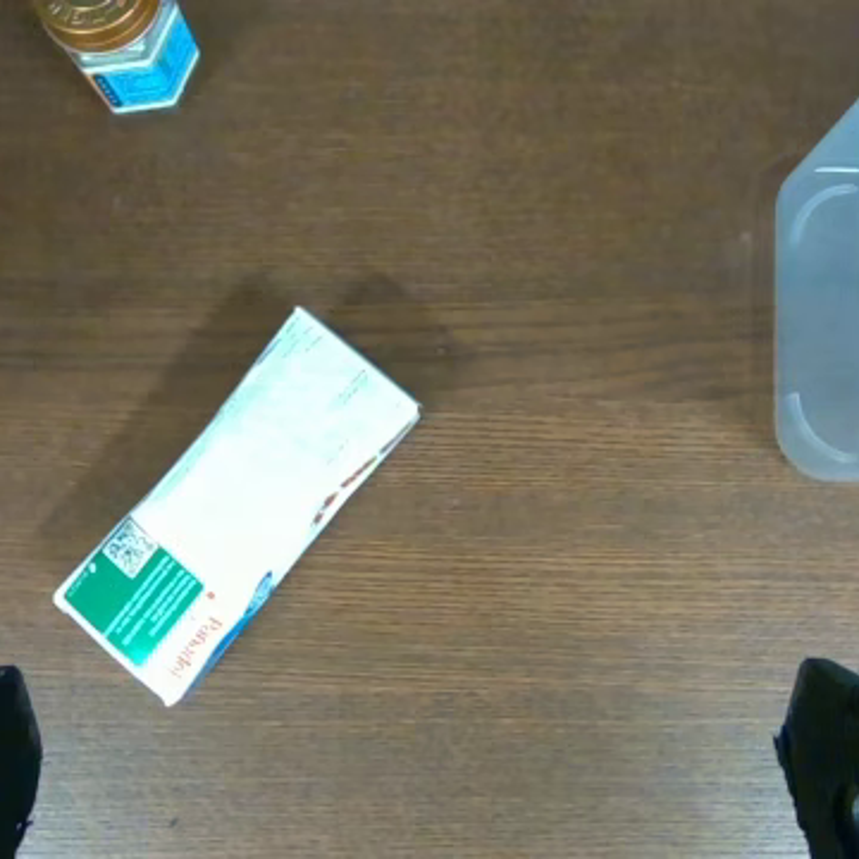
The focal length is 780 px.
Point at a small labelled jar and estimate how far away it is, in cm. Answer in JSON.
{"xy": [125, 36], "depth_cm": 24.9}
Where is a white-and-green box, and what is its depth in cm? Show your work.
Pixel: (163, 595)
Edges: (112, 654), (361, 359)
Span in the image = √((361 − 112)² + (654 − 359)²) = 386 px
Physical span ≈ 11.6 cm
Distance from the camera = focal length × physical span / span in the image = 780 × 11.6 / 386 = 23.4 cm
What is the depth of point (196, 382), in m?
0.275
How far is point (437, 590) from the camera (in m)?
0.264
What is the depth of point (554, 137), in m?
0.284
